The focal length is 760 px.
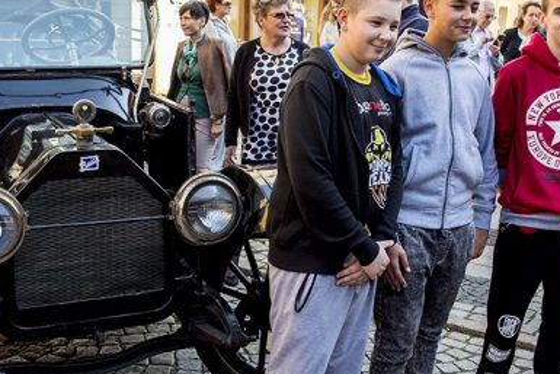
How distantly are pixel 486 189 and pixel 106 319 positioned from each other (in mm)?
1650

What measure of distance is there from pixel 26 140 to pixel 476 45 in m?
1.94

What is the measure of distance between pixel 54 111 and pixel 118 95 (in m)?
0.47

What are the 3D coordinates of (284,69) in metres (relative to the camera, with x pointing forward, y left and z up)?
(5.15, -0.03, 0.79)

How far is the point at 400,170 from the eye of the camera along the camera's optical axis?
2782 mm

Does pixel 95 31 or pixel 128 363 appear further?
pixel 95 31

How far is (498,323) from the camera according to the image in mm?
3313

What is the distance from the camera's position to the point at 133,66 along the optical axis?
430 cm

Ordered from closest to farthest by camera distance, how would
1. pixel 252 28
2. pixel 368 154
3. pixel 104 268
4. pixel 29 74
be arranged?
pixel 368 154, pixel 104 268, pixel 29 74, pixel 252 28

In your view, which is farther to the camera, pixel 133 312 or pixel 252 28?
pixel 252 28

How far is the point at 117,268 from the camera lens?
3.13 meters

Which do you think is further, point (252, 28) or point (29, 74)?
point (252, 28)

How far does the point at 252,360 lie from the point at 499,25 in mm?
27649

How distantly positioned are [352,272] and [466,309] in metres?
2.67

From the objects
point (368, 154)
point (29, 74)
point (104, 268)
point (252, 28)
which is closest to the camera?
point (368, 154)

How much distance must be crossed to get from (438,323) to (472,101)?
934 mm

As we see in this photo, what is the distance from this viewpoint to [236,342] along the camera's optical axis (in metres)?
3.10

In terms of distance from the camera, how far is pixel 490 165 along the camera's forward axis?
314 centimetres

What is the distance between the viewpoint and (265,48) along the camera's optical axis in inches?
203

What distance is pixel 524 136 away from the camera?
3.17m

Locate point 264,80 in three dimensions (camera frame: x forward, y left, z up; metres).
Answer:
(5.14, 0.10, 0.71)

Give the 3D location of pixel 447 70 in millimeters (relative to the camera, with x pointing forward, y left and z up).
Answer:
(2919, -647, 448)

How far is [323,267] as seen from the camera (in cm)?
252
